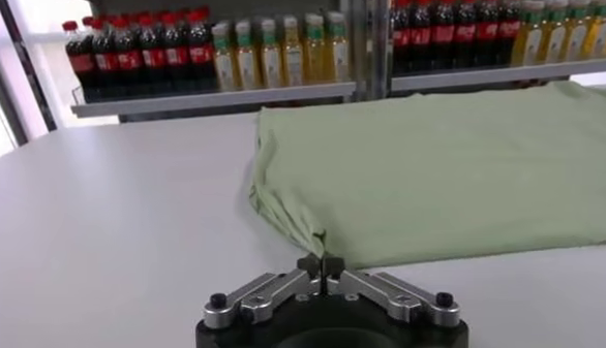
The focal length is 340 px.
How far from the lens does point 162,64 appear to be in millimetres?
1028

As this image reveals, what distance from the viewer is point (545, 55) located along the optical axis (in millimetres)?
1114

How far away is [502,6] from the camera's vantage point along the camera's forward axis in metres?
1.055

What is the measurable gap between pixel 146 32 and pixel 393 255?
1.019 m

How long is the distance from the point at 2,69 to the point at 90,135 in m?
1.585

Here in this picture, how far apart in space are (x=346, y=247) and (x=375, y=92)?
2.603ft

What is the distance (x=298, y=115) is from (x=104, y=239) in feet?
1.042

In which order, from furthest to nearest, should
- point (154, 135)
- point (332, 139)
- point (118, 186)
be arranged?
point (154, 135)
point (332, 139)
point (118, 186)

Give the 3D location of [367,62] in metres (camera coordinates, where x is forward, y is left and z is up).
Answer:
(0.985, -0.187, 0.323)

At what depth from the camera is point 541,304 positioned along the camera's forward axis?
21.5 cm

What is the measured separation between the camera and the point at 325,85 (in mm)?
1070

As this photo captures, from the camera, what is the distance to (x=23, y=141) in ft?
5.660

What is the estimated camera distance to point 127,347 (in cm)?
19.4

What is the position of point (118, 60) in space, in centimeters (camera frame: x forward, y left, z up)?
(101.2, 55.6, 34.2)

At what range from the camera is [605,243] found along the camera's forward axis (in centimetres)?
26.1

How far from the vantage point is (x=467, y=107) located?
1.664 ft

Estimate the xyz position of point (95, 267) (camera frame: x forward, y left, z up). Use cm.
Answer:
(24.9, 15.5, -7.0)

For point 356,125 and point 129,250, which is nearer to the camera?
point 129,250

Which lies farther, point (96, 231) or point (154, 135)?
point (154, 135)

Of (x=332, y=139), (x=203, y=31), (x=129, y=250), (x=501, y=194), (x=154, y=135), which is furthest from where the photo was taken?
(x=203, y=31)

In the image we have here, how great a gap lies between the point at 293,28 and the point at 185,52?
33.3 centimetres

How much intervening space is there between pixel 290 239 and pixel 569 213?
23.8 cm
